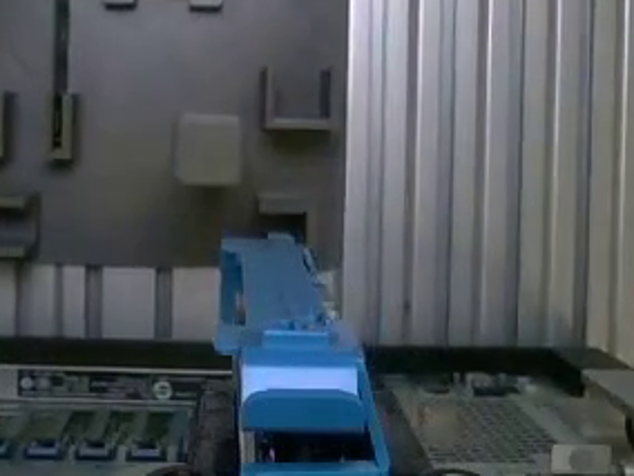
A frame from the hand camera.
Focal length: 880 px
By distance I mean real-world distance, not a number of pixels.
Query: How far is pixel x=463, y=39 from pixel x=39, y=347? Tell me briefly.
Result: The distance is about 0.290 meters.
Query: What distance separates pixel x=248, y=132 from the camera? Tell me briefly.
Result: It's roughly 0.480 meters from the lens.
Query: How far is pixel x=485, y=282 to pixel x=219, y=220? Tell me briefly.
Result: Looks like 0.155 meters.
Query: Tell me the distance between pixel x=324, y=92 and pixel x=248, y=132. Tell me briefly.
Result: The distance is about 0.047 meters.
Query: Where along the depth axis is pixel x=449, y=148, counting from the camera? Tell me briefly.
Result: Roughly 0.505 meters from the viewpoint.
